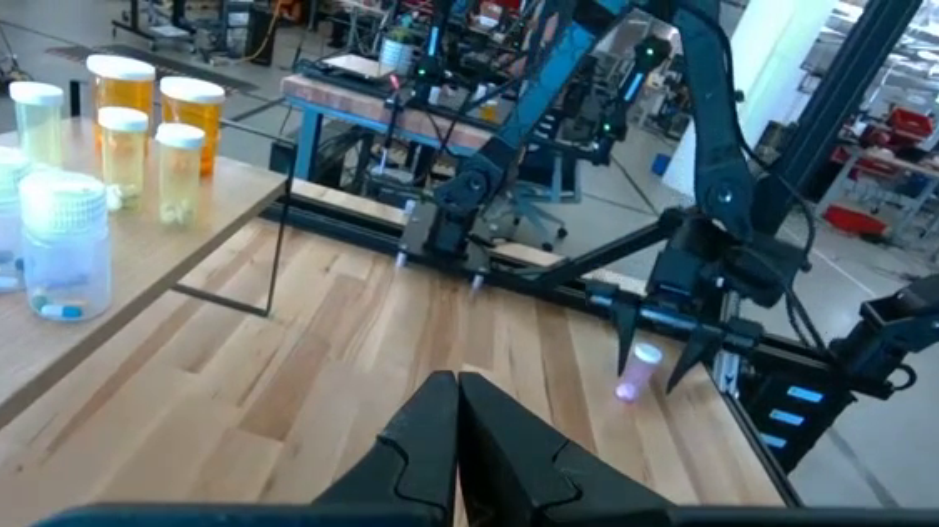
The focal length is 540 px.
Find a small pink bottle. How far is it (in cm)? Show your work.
Pixel: (647, 356)
Endpoints: (623, 401), (651, 346)
Size in pixels = √((651 − 623)² + (401 − 346)²) = 62 px
Physical size ≈ 6.5 cm
Depth = focal length × physical size ÷ size in pixels = 540 × 6.5 ÷ 62 = 56.6 cm
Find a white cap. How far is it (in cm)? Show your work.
Pixel: (190, 90)
Endpoints: (160, 85), (224, 95)
Size in pixels = √((224 − 160)² + (95 − 85)²) = 65 px
Physical size ≈ 4.5 cm
Depth = focal length × physical size ÷ size in pixels = 540 × 4.5 ÷ 65 = 37.4 cm
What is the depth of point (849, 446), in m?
2.240
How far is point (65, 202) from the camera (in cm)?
22.3
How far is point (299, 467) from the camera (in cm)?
39.1
